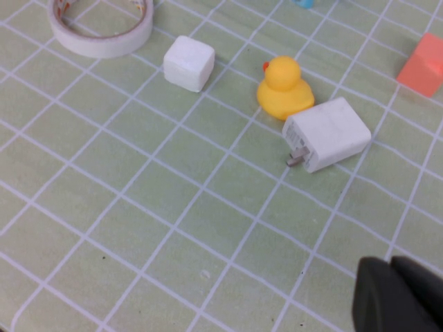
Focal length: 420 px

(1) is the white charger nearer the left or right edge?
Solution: Right.
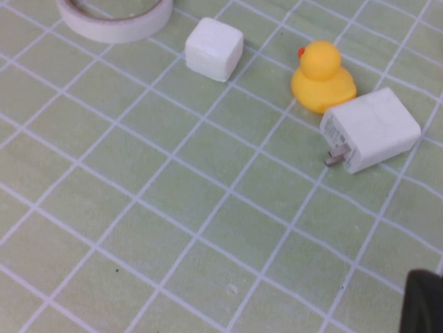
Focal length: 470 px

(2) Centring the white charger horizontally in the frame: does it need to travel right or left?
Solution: Left.
